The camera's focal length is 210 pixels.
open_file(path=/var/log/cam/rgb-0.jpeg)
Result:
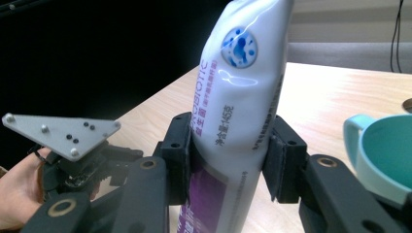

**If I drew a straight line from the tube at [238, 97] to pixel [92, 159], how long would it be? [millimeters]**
219mm

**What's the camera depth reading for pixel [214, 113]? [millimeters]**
73mm

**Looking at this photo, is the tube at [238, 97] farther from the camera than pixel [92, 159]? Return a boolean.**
False

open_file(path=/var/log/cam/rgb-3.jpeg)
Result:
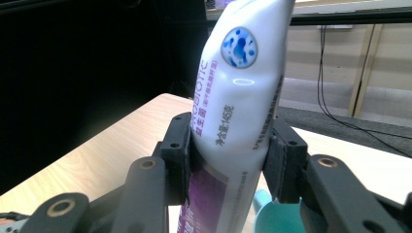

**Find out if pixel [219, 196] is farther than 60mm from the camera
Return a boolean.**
True

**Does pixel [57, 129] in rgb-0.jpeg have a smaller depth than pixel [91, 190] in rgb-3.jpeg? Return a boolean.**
True

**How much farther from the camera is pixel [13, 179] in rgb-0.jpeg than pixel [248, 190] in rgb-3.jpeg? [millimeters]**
130mm

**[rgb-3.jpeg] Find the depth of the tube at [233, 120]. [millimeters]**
75mm

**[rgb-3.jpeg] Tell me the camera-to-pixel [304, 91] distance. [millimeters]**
1511mm

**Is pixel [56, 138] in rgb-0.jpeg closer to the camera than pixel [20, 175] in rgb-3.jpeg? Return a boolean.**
True

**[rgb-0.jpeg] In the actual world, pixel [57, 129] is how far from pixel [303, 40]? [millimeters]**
1657mm

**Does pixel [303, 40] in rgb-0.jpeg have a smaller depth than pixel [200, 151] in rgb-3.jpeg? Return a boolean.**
False

